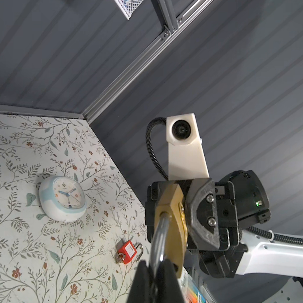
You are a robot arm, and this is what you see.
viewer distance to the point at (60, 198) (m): 0.423
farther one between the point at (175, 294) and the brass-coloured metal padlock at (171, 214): brass-coloured metal padlock at (171, 214)
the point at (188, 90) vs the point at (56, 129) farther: point at (188, 90)
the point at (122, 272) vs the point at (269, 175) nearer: point at (122, 272)
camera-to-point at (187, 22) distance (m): 0.690
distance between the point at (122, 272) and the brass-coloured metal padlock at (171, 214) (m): 0.439
